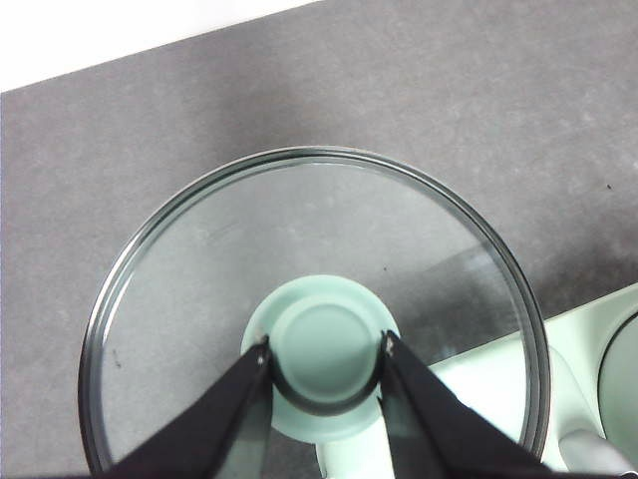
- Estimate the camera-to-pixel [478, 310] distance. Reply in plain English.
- About 385 millimetres.
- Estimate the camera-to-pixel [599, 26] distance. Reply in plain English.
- About 476 millimetres.
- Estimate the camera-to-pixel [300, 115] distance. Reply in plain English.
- About 438 millimetres.
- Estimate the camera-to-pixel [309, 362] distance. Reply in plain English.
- About 111 millimetres.
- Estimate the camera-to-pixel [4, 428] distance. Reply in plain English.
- About 348 millimetres.
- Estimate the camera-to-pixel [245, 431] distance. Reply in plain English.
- About 90 millimetres.
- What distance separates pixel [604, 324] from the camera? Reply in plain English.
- Approximately 324 millimetres.
